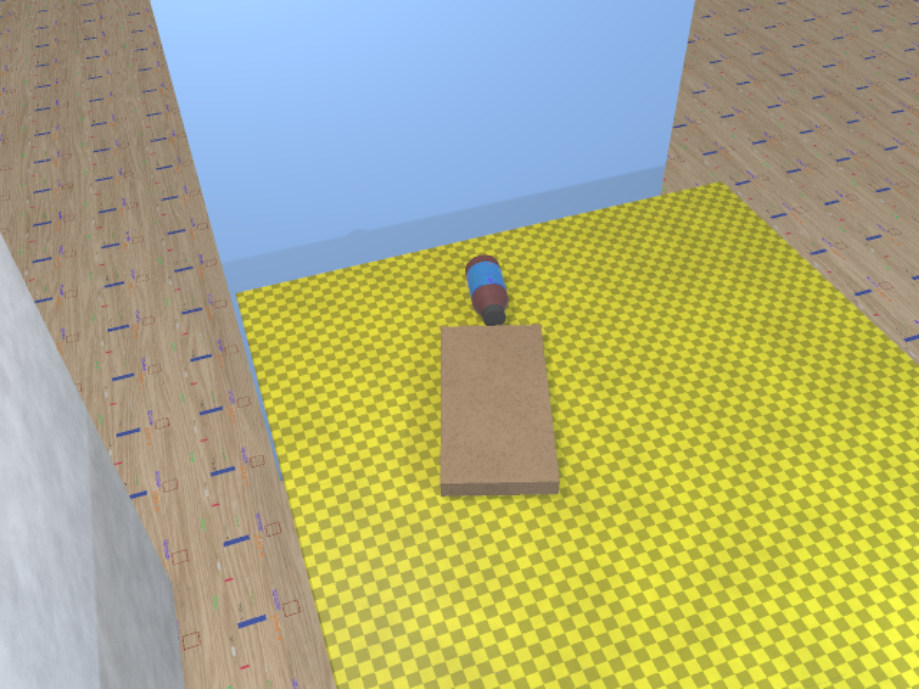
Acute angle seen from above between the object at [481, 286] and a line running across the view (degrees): 82 degrees
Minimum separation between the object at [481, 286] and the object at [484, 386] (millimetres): 9 millimeters
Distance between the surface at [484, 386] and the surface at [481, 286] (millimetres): 163 millimeters
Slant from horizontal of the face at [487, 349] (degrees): 0 degrees
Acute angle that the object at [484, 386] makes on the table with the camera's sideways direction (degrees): 89 degrees
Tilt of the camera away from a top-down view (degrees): 46 degrees
